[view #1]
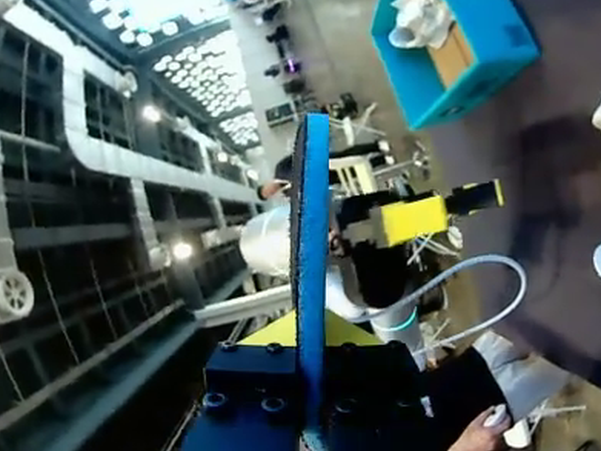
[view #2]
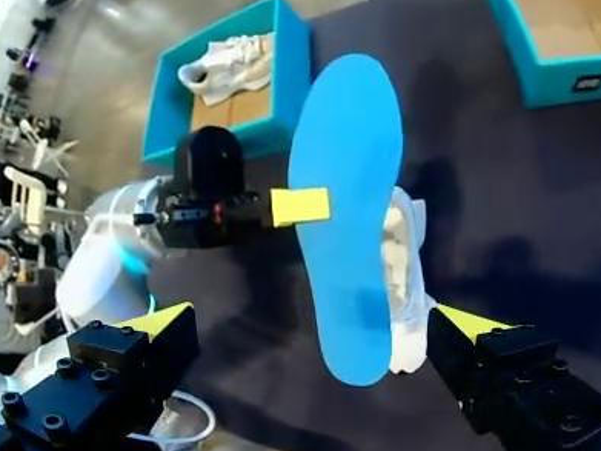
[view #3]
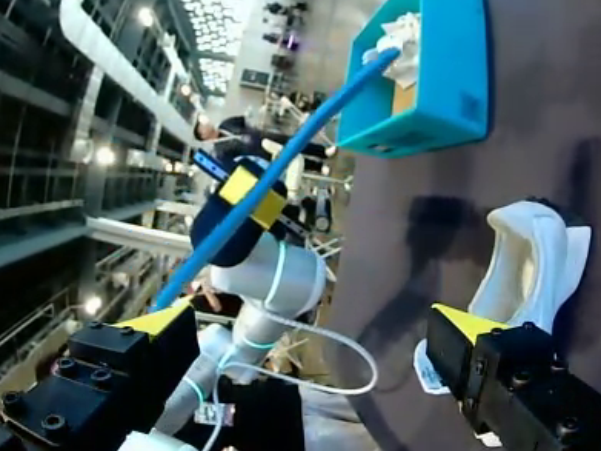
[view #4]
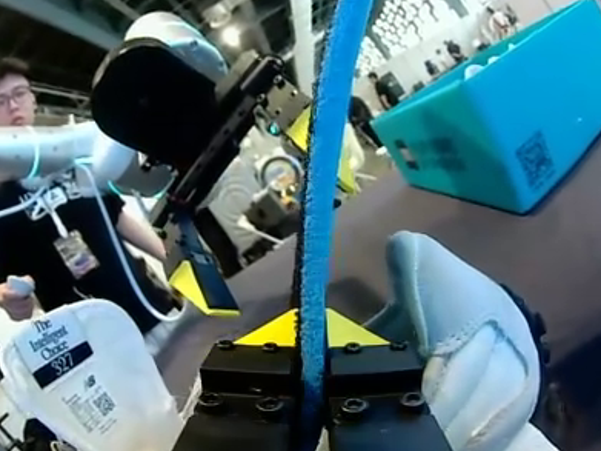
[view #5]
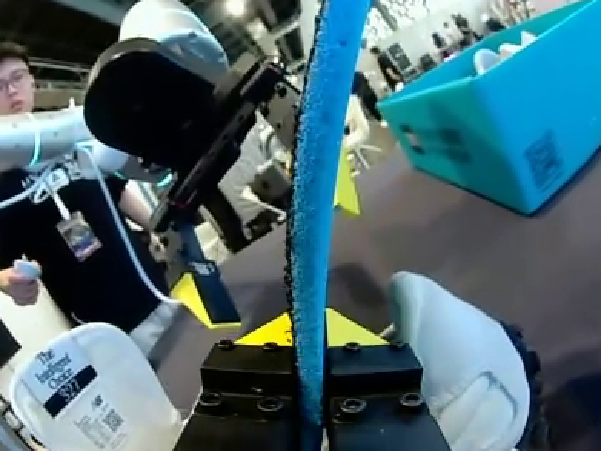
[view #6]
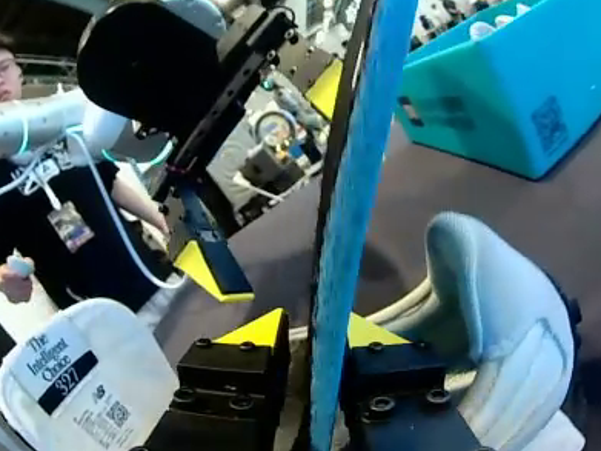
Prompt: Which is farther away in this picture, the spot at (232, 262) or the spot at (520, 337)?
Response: The spot at (232, 262).

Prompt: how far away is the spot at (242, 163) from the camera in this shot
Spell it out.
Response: Ten feet.

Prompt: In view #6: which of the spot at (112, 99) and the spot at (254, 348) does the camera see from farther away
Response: The spot at (112, 99).

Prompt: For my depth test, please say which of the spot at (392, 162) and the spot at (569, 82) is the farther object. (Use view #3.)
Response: The spot at (392, 162).

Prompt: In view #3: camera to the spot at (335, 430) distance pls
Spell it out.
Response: Three feet.

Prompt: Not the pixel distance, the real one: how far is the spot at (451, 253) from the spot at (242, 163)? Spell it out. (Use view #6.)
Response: Ten feet.

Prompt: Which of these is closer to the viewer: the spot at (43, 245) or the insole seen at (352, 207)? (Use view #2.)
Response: The insole seen at (352, 207).

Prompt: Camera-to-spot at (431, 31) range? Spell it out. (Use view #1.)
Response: Two feet.

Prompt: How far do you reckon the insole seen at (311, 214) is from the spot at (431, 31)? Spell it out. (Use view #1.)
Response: Two feet.

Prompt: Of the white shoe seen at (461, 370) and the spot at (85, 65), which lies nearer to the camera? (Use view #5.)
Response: The white shoe seen at (461, 370).

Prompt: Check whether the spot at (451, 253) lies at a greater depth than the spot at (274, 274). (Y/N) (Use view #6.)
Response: N.

